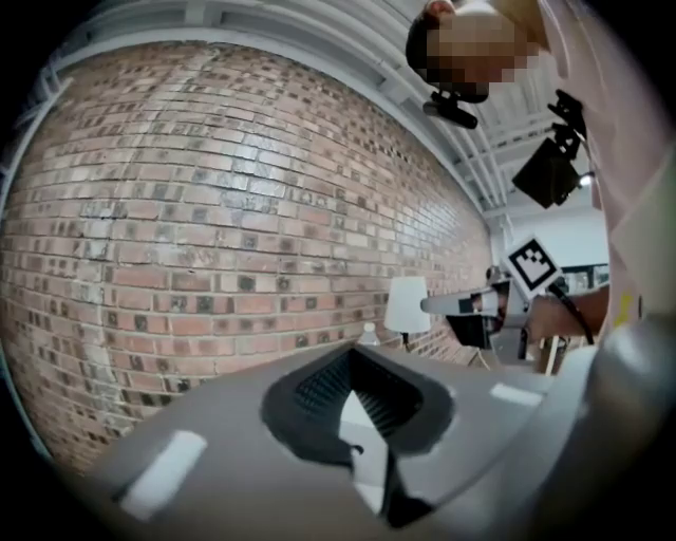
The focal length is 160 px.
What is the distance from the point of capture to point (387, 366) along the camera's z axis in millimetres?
75

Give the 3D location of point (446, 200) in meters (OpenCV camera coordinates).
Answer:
(0.938, -0.630, 1.248)

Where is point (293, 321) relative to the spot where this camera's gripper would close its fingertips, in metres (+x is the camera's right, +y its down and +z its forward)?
(-0.168, 0.114, 0.363)

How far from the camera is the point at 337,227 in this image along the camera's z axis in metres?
0.584

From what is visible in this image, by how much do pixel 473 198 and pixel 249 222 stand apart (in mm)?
2993

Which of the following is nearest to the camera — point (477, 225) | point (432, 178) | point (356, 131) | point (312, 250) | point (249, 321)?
point (249, 321)

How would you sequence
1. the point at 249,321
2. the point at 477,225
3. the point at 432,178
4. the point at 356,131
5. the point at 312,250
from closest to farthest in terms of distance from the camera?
the point at 249,321 → the point at 312,250 → the point at 356,131 → the point at 432,178 → the point at 477,225

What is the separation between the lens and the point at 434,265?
39.26 inches

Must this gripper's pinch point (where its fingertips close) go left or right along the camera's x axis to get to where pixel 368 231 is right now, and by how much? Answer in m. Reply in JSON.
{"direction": "right", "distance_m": 0.095}

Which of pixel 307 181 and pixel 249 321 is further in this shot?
pixel 307 181

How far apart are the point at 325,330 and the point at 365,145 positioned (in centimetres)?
90.3

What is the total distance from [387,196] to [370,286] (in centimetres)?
47.6

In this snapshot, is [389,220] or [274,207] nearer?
[274,207]

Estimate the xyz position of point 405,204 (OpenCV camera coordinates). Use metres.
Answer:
(0.350, -0.370, 0.844)

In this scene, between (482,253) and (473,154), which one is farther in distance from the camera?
(482,253)

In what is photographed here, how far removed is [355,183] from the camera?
648mm

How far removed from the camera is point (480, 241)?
199.9 centimetres

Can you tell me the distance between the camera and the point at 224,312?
0.366 m

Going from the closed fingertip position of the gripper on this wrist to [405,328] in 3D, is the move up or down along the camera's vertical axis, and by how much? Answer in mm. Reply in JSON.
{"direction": "down", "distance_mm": 124}

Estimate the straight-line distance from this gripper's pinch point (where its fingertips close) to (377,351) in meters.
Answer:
0.019

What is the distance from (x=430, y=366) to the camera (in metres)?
0.069

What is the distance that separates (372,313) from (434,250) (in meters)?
0.691

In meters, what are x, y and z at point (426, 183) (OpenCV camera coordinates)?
(0.622, -0.649, 1.043)

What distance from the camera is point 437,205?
1114mm

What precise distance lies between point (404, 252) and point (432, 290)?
0.388 meters

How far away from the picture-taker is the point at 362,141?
0.698m

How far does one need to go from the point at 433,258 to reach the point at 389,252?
46.9 cm
